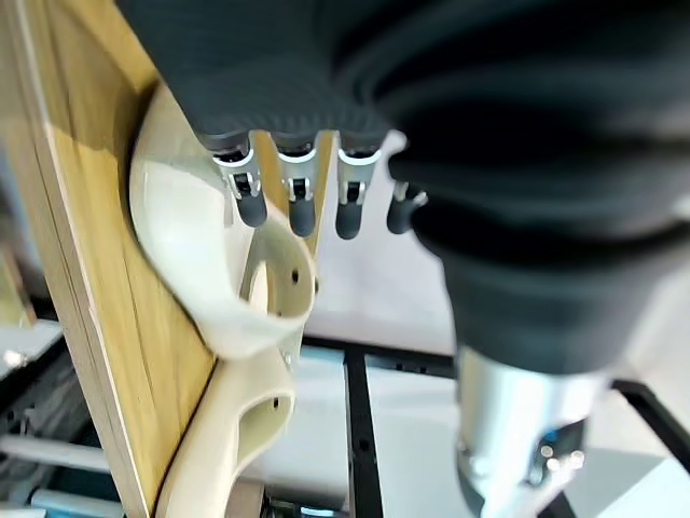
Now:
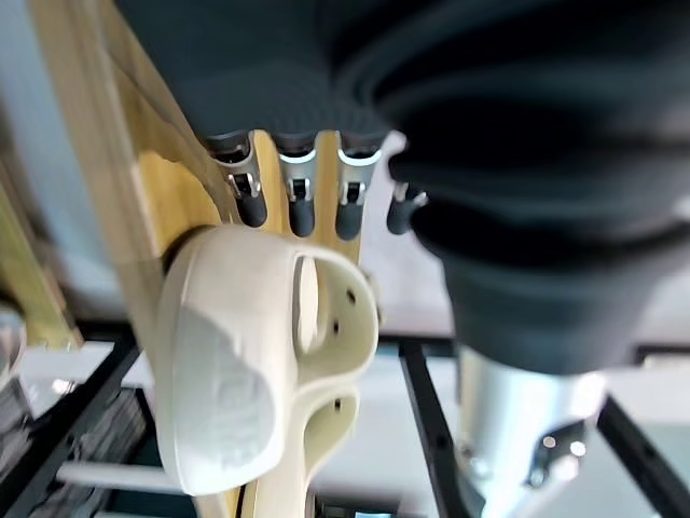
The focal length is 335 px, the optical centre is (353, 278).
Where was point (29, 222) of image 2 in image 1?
out of view
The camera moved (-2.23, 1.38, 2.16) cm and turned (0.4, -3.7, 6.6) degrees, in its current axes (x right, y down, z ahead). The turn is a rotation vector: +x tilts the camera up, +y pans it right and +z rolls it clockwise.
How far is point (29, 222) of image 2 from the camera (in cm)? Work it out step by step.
In image 1: out of view, so can't triangulate
Estimated depth ≈ 22.5 cm
